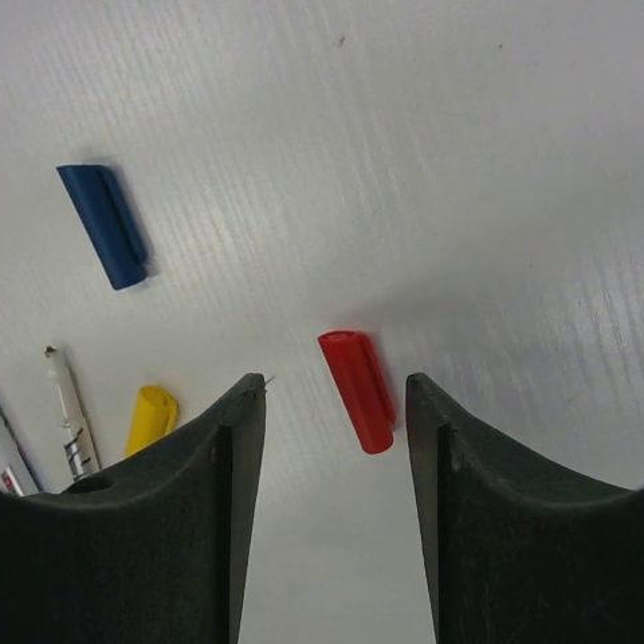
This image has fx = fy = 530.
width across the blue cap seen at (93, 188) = 1.4 centimetres
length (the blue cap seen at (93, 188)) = 3.9 centimetres
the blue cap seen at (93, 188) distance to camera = 16.3 centimetres
